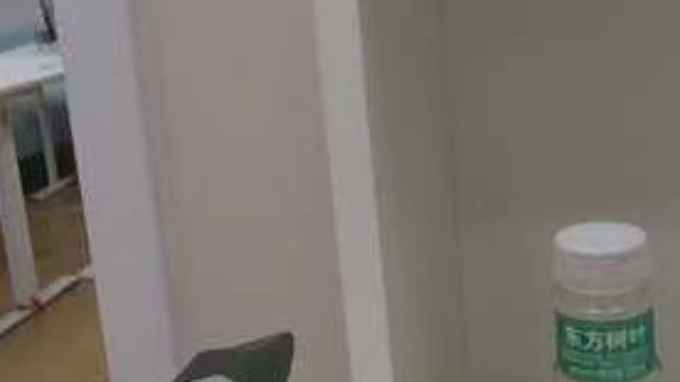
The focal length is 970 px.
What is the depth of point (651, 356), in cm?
39.4
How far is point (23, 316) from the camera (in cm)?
280.7
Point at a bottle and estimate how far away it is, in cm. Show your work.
Location: (607, 361)
Edge pixels: (556, 330), (654, 328)
Size in pixels = sqrt((654 - 556)^2 + (330 - 328)^2) = 98 px
True size ≈ 4.0 cm
Distance = focal length * true size / size in pixels = 970 * 4.0 / 98 = 39.6 cm
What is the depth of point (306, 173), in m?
0.651
